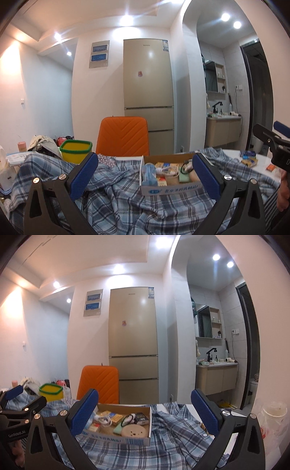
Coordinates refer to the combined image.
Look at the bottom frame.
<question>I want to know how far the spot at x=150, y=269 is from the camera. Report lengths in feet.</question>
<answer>4.9</answer>
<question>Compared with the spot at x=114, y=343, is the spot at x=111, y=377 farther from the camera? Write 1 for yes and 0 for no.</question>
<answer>0</answer>
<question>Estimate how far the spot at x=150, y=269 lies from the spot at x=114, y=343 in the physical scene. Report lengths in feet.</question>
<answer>4.9</answer>
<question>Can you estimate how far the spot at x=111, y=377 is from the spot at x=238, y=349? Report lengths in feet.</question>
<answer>6.3</answer>
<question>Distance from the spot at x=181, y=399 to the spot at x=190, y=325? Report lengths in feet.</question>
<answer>3.0</answer>
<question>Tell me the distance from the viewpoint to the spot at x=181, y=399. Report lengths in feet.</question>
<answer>4.1</answer>
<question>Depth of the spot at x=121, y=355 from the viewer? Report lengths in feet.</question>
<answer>3.7</answer>
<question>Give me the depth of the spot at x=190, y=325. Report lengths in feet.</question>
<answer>4.0</answer>
